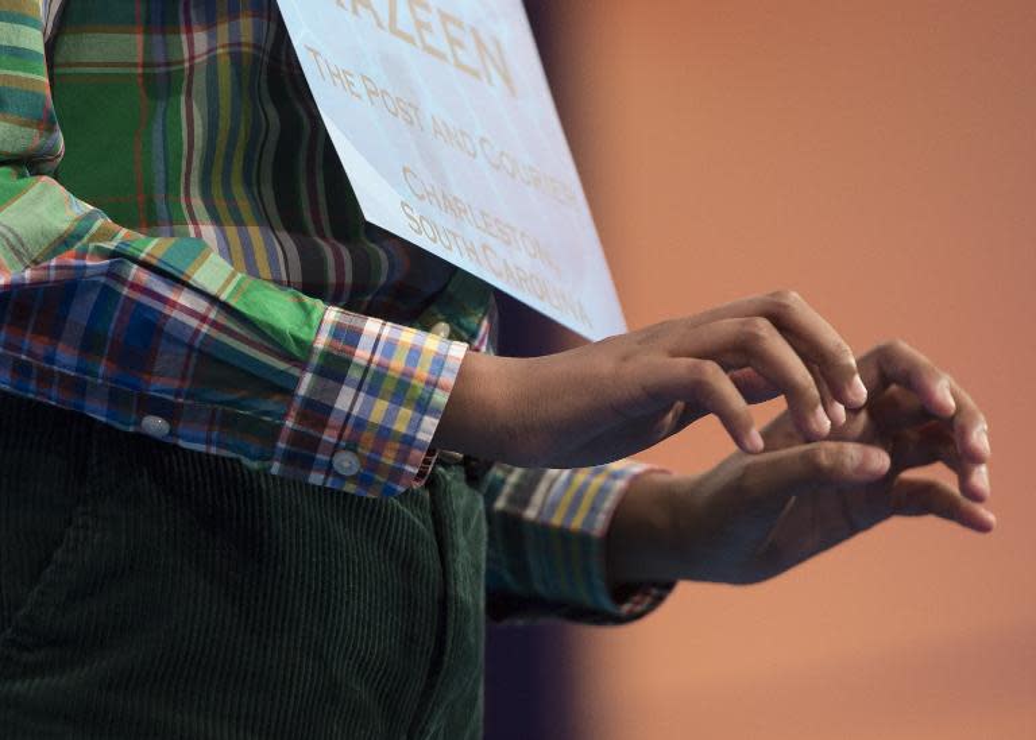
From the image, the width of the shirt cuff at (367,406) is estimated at 7.5 cm.
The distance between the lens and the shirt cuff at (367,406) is 76.5 cm.
